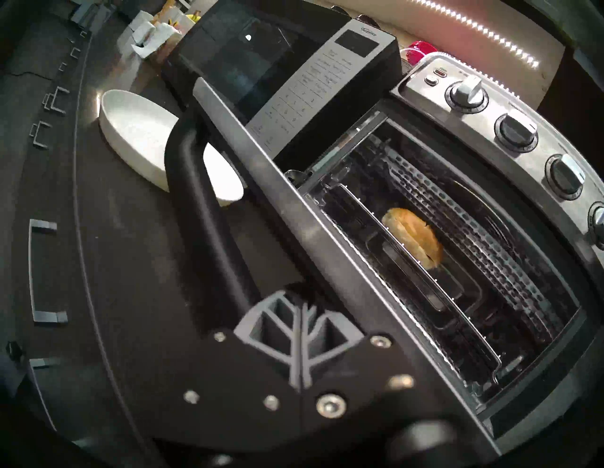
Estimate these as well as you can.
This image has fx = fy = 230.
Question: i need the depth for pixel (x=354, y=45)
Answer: 28 centimeters

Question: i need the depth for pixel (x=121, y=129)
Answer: 20 centimeters

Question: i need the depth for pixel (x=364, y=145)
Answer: 30 centimeters

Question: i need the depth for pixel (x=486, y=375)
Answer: 20 centimeters

